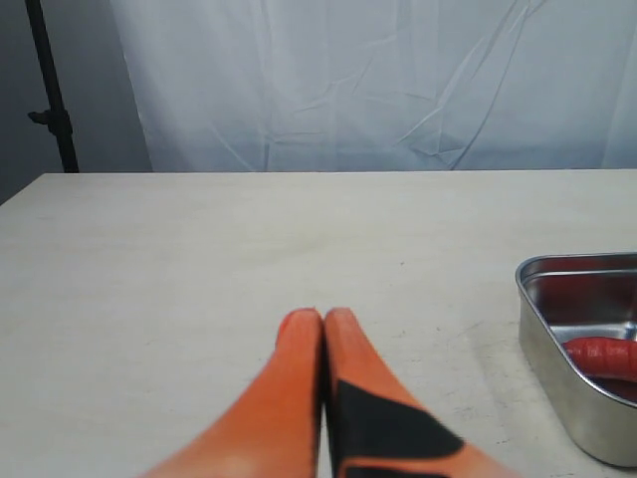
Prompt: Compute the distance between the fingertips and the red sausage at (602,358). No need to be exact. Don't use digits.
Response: thirty-one centimetres

